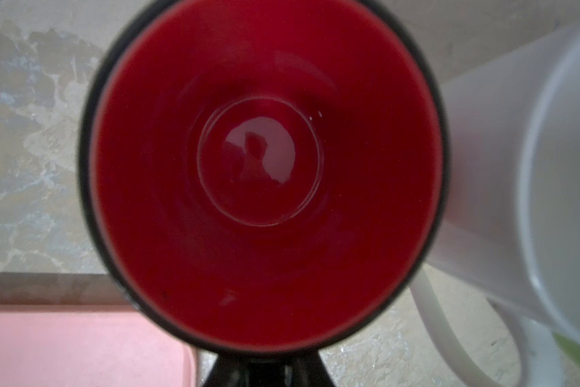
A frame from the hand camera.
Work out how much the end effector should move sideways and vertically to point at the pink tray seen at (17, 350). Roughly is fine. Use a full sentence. The gripper is lined up with the pink tray once it moves 138 millimetres to the left and 45 millimetres down.
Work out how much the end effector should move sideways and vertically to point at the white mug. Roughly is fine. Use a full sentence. The gripper is lined up with the white mug once it moves 57 millimetres to the right and 54 millimetres up.
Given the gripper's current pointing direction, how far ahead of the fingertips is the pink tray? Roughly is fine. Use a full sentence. The approach-axis offset between the TCP and the pink tray is 16 millimetres.
